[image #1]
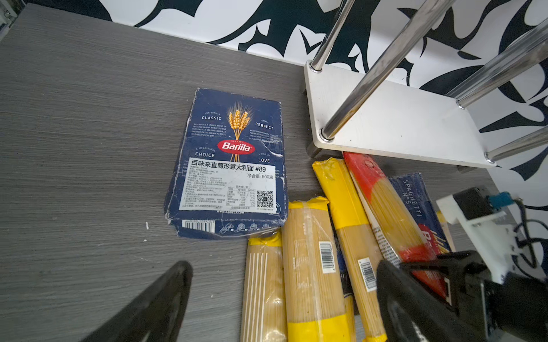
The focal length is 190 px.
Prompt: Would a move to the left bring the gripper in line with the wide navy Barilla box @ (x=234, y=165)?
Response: Yes.

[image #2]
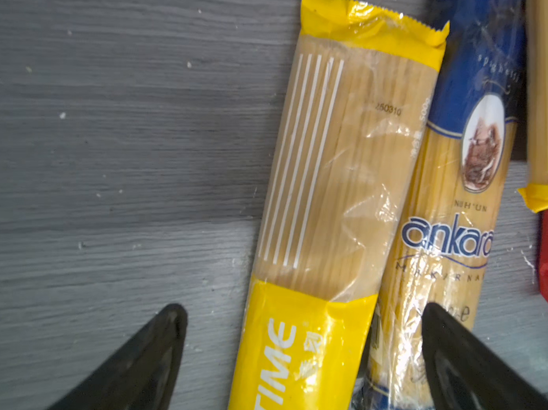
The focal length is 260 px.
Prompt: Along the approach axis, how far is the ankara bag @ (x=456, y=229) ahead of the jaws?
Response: Around 66 millimetres.

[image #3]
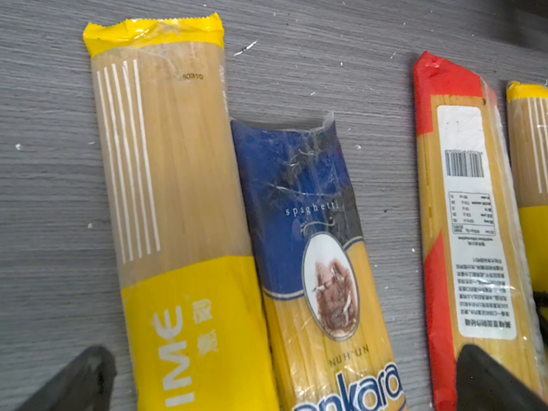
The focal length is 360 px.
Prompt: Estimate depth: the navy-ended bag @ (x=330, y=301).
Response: Around 203 millimetres.

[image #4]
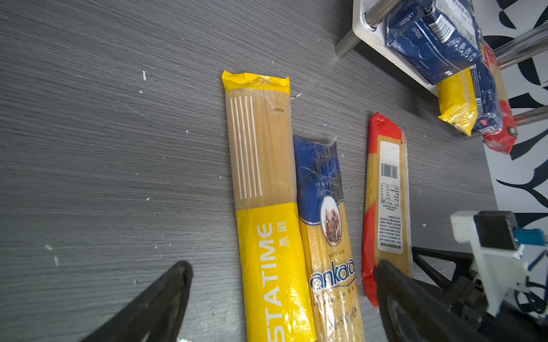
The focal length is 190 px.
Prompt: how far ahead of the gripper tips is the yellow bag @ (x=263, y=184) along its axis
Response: Around 109 millimetres.

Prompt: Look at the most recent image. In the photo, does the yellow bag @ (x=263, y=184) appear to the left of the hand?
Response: Yes.

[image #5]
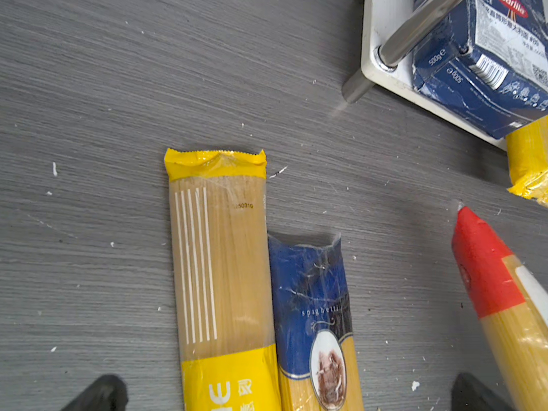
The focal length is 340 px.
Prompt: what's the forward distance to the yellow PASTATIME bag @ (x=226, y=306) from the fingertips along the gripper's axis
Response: Around 128 millimetres.

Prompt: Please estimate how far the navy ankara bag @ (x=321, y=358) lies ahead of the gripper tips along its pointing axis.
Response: Around 130 millimetres.

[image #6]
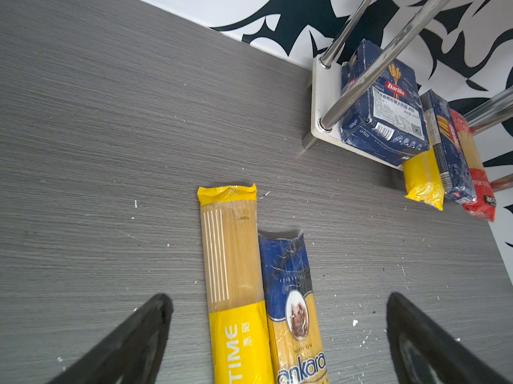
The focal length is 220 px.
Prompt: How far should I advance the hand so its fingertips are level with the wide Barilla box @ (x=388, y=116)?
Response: Around 318 millimetres.

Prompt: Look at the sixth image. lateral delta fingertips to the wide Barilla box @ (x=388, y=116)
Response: 194 millimetres right.

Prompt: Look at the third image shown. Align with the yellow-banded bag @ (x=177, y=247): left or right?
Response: Left.

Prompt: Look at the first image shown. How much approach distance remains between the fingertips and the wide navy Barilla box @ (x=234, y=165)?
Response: Around 172 millimetres.

